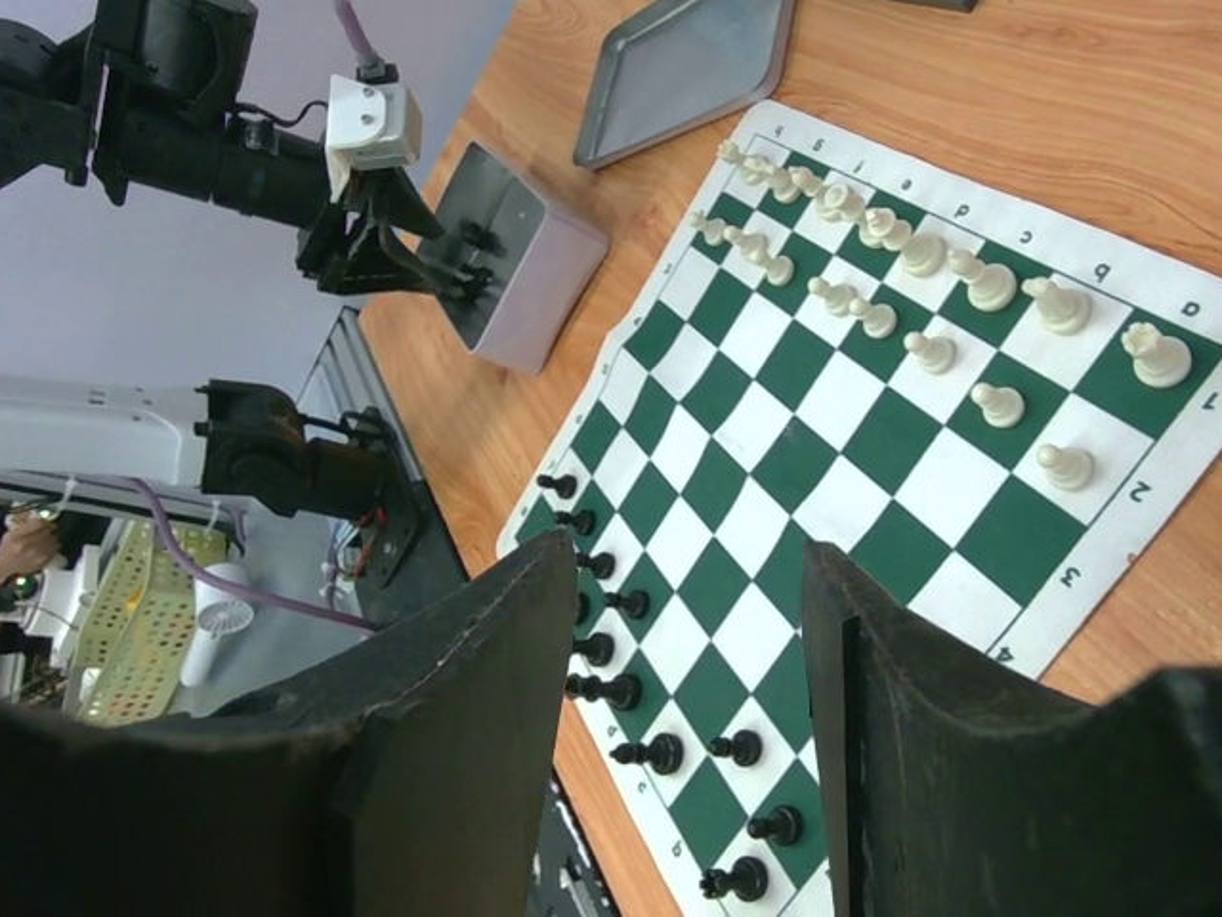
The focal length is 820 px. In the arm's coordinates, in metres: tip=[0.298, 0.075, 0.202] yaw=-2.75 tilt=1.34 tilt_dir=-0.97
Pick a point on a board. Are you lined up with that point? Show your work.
Board: at (768, 434)
Spot straight below the gripper: (1066, 661)
Error right in the image ≈ -0.128 m
Error up in the image ≈ 0.122 m
Image right, in the arm's axes = (cos(yaw), sin(yaw)) = (cos(-2.75), sin(-2.75)) = (-0.924, -0.382)
Image up, in the arm's axes = (-sin(yaw), cos(yaw)) = (0.382, -0.924)
Move = error right · image right + error up · image up = -0.128 · (-0.924, -0.382) + 0.122 · (0.382, -0.924) = (0.165, -0.064) m
Goal = tip + move = (0.298, 0.075) + (0.165, -0.064) = (0.463, 0.011) m
Length of the move = √(0.165² + (-0.064)²) = 0.177 m
Lined up (within 0.02 m)? 0.177 ≥ 0.02, so no
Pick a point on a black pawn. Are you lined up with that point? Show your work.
Black pawn: at (722, 883)
Spot straight below the gripper: (1066, 661)
Error right in the image ≈ -0.148 m
Error up in the image ≈ -0.076 m
Image right, in the arm's axes = (cos(yaw), sin(yaw)) = (cos(-2.75), sin(-2.75)) = (-0.924, -0.382)
Image up, in the arm's axes = (-sin(yaw), cos(yaw)) = (0.382, -0.924)
Move = error right · image right + error up · image up = -0.148 · (-0.924, -0.382) + (-0.076) · (0.382, -0.924) = (0.108, 0.127) m
Goal = tip + move = (0.298, 0.075) + (0.108, 0.127) = (0.406, 0.202) m
Length of the move = √(0.108² + 0.127²) = 0.167 m
Lined up (within 0.02 m)? 0.167 ≥ 0.02, so no
